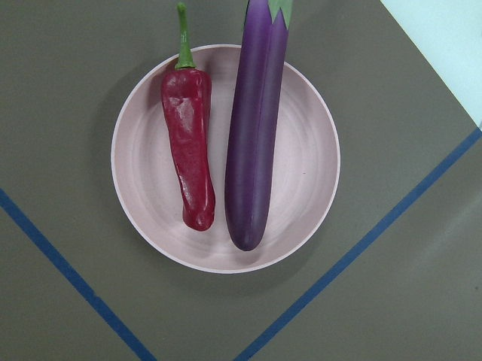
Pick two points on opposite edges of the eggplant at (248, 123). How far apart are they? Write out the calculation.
Real size ≈ 3.9 cm
Endpoints: (230, 121), (276, 126)
Size in the image = sqrt((276 - 230)^2 + (126 - 121)^2) = 46 px
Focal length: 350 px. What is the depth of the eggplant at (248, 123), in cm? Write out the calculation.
Depth = focal length * real size / size in the image = 350 * 3.9 / 46 = 29.7 cm
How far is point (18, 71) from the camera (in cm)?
30.7
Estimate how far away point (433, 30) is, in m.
0.365
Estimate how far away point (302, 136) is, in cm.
33.1
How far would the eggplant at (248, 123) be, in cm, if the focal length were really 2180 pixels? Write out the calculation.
Depth = focal length * real size / size in the image = 2180 * 3.9 / 46 = 184.8 cm
